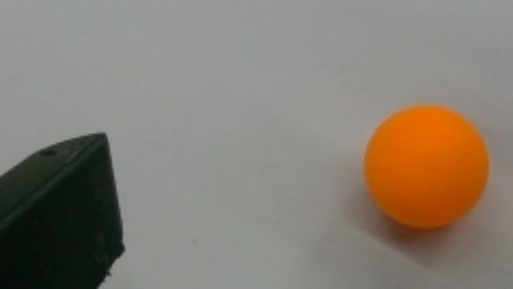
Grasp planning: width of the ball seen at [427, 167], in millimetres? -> Around 38 millimetres.
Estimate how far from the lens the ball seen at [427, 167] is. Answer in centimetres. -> Around 14.4 centimetres.
